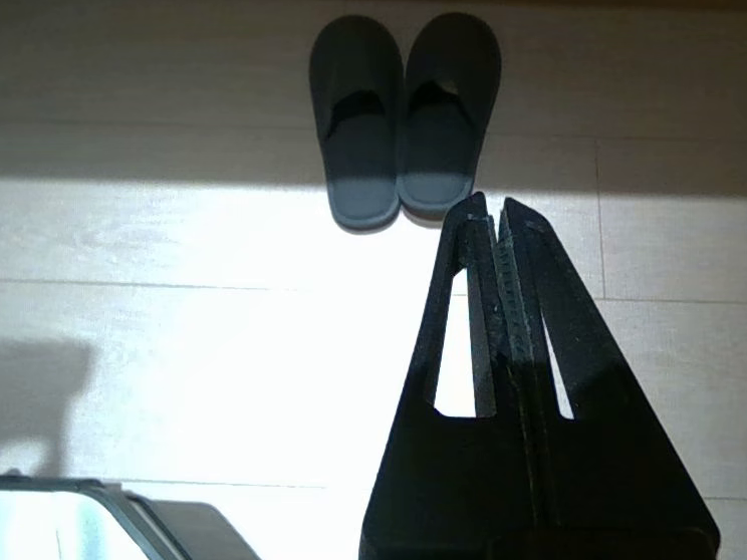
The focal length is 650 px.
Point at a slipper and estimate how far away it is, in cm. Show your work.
Location: (354, 64)
Edges: (316, 122), (397, 122)
Span in pixels = 397 - 316 = 81 px
Physical span ≈ 9.1 cm
Distance from the camera = focal length × physical span / span in pixels = 650 × 9.1 / 81 = 73.0 cm
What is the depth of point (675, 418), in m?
0.653
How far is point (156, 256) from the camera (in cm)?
70.6
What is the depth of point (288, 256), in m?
0.709
